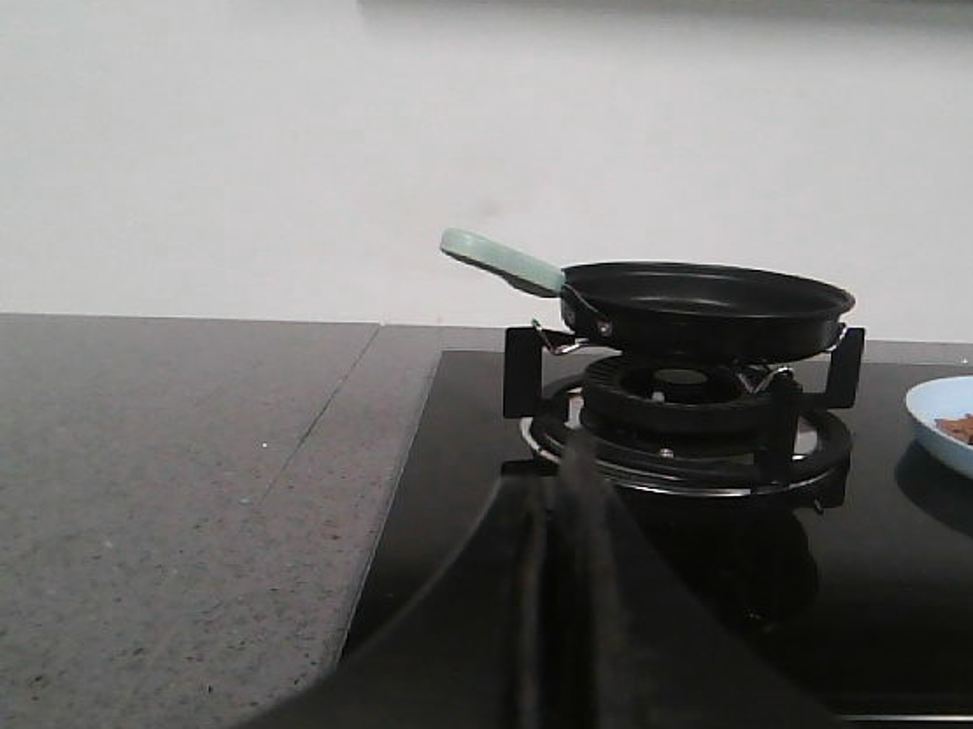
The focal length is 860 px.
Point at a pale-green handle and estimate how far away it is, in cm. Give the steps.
Pixel: (498, 260)
Edge pixels: (442, 238), (562, 288)
Size in the image = sqrt((562 - 442)^2 + (288 - 238)^2) = 130 px
Real size ≈ 6.2 cm
Distance from the camera = focal length * real size / size in the image = 860 * 6.2 / 130 = 41.0 cm
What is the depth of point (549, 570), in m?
0.113
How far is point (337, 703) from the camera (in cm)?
6.2
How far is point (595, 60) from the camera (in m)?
0.693
